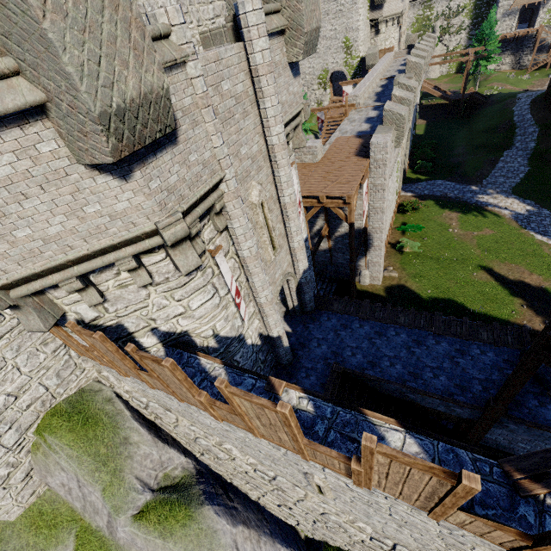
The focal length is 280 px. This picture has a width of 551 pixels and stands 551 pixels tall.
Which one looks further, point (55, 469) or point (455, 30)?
point (455, 30)

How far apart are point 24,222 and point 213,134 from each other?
362cm

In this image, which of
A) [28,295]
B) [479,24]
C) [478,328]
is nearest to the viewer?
[28,295]

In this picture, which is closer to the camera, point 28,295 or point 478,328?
point 28,295

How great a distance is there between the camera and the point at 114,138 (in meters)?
3.60

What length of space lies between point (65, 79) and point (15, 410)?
8228mm

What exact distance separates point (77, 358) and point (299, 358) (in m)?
7.93

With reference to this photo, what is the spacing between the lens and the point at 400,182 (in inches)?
1129

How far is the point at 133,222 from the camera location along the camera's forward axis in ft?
15.8

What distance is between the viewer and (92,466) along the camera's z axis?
7566 millimetres

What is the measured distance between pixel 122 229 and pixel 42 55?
7.93 ft

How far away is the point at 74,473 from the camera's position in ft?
24.5

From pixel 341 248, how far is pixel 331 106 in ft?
44.0

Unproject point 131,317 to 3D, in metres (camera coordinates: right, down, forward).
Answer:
(-3.41, 0.99, 6.52)

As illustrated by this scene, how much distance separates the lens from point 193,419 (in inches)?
309

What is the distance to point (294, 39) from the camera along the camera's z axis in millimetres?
7668

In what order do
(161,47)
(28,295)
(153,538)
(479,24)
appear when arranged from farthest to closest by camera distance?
1. (479,24)
2. (153,538)
3. (28,295)
4. (161,47)

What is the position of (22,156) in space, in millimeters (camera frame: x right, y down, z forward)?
(-3477, -1641, 3791)

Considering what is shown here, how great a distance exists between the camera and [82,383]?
8539 mm

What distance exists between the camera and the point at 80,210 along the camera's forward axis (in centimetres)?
441

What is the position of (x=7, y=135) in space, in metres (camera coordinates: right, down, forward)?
(-3.52, -1.84, 3.62)

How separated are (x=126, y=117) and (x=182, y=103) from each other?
166cm

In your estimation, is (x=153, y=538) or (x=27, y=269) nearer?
(x=27, y=269)
